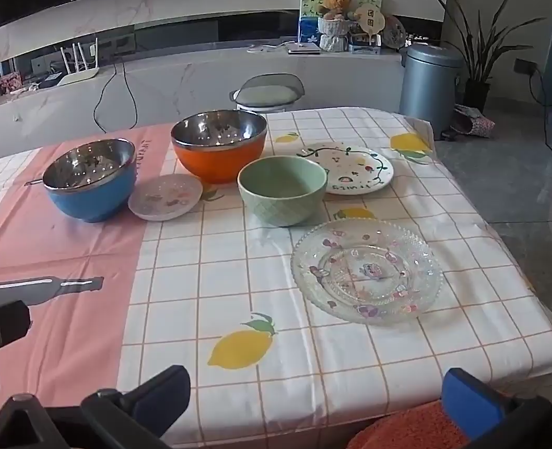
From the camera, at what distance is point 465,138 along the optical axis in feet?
5.21

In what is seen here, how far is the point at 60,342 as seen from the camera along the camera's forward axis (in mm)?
307

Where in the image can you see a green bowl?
(283, 202)

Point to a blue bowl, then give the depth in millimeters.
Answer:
[90, 197], 405 millimeters

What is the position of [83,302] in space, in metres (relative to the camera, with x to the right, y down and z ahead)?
(-0.190, 0.070, 0.345)

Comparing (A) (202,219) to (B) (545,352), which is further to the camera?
(A) (202,219)

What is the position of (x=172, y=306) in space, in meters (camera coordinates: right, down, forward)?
(-0.095, 0.071, 0.341)

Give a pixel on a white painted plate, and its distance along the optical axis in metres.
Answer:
(361, 171), 0.518 metres

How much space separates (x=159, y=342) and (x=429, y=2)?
1.97 metres

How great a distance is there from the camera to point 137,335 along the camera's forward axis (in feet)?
1.03

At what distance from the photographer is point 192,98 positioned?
1600 millimetres

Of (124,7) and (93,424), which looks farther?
(124,7)

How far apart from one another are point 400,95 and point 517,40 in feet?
3.00

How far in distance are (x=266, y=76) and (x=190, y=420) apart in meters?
1.23

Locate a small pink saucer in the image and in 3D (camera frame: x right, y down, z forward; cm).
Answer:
(165, 197), at (-13.9, -3.6, 48.1)

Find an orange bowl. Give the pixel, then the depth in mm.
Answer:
(218, 160), 460 mm

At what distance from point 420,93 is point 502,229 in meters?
0.70

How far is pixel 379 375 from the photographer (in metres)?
0.28

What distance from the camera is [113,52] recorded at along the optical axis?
161.5 centimetres

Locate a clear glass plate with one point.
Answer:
(367, 273)

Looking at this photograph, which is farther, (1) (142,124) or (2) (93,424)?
(1) (142,124)

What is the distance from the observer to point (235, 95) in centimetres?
147.2

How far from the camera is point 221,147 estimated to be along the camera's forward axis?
17.69 inches
